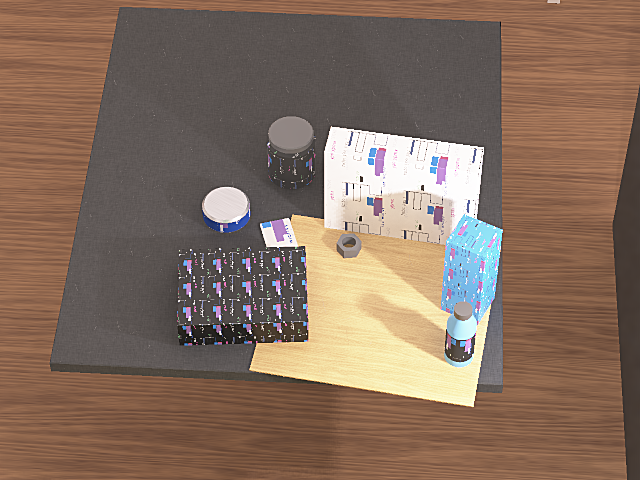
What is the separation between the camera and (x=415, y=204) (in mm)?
2984

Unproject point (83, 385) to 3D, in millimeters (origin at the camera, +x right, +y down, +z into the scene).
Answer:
(-495, 305, 3622)

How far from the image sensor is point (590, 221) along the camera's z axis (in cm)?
389.8

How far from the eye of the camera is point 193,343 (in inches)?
114.74

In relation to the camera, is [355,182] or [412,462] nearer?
[355,182]

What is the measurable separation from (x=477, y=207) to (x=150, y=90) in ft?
2.283

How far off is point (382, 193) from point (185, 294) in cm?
38.1

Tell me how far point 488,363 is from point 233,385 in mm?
866

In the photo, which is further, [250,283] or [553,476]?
[553,476]

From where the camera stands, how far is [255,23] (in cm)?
341.6

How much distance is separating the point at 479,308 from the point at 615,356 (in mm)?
848

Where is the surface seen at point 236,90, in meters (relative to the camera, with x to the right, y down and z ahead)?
(-0.159, -0.285, 3.300)

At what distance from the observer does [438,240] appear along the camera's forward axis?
3047 millimetres

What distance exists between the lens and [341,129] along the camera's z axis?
295.7 centimetres

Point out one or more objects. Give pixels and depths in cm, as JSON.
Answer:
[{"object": "box", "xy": [471, 266], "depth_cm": 283.3}, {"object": "can", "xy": [226, 209], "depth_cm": 306.6}]

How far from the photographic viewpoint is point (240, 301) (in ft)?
9.533

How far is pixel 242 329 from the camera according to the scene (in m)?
2.888

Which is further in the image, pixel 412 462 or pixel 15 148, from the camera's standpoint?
pixel 15 148
